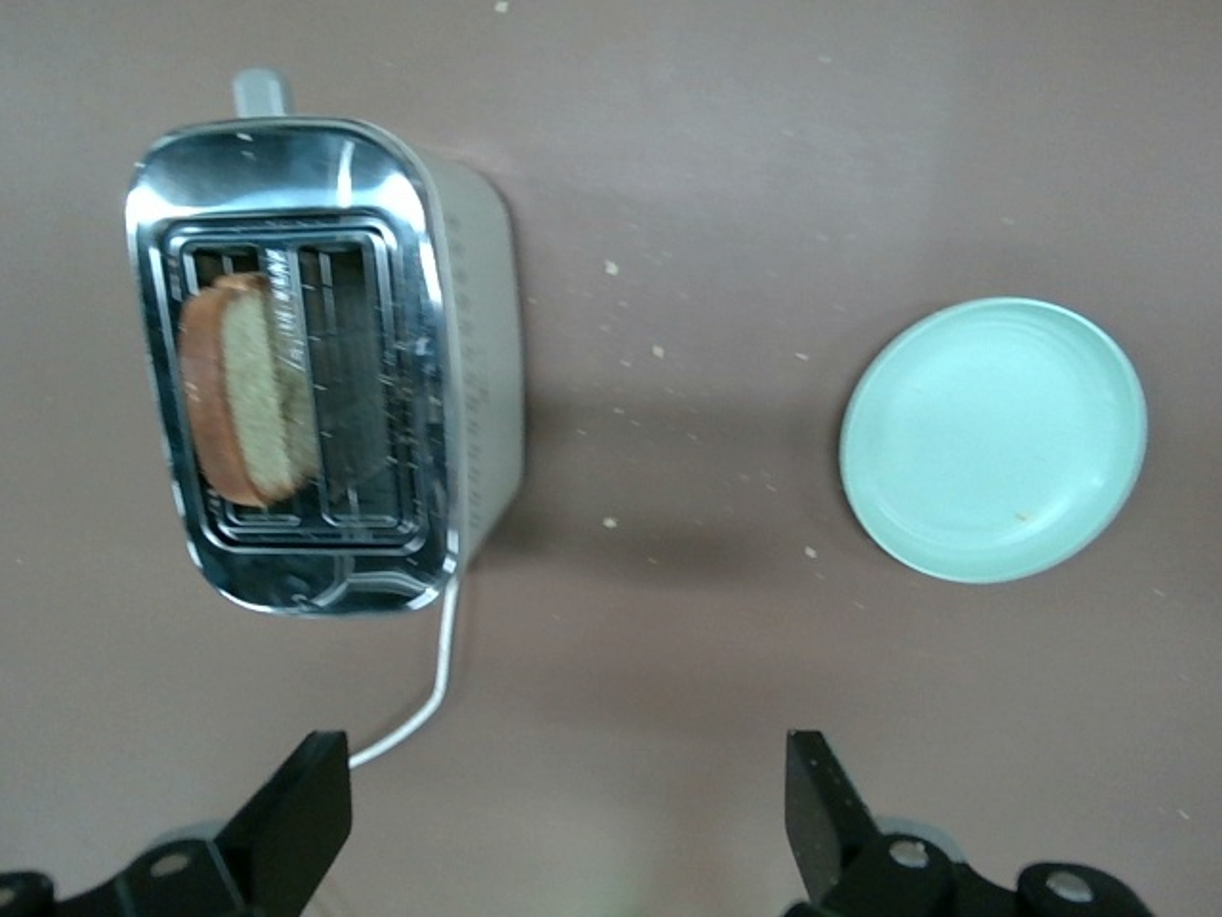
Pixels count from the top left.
1. Would you mind estimating how wide the blue plate is? Answer in centimeters. Round it. Tell me briefly.
Somewhere near 20 cm.
2. From this photo, how wide is the toaster? Answer in centimeters. Round it. Tell me briefly.
21 cm or so.
3. For my depth test, please say which of the toaster and the blue plate is the farther object. Tell me briefly.
The blue plate, by depth.
